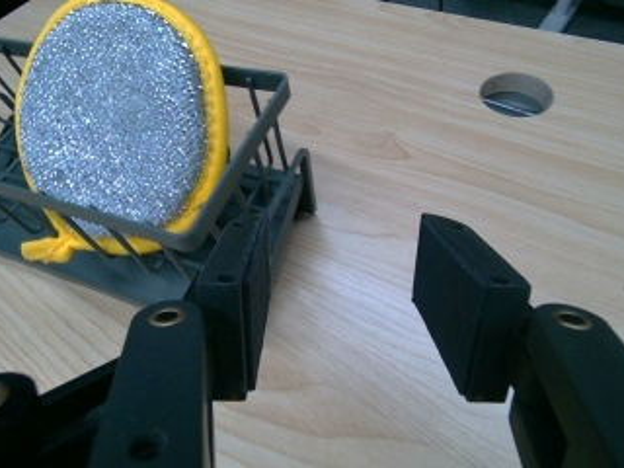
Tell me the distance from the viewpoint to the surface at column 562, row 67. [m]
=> 0.319 m
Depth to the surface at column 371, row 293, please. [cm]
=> 23.4 cm
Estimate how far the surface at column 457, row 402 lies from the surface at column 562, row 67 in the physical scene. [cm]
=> 26.8 cm
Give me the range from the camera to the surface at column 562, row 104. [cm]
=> 29.8 cm
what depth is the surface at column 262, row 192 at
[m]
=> 0.237 m
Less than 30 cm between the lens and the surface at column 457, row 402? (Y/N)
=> Y
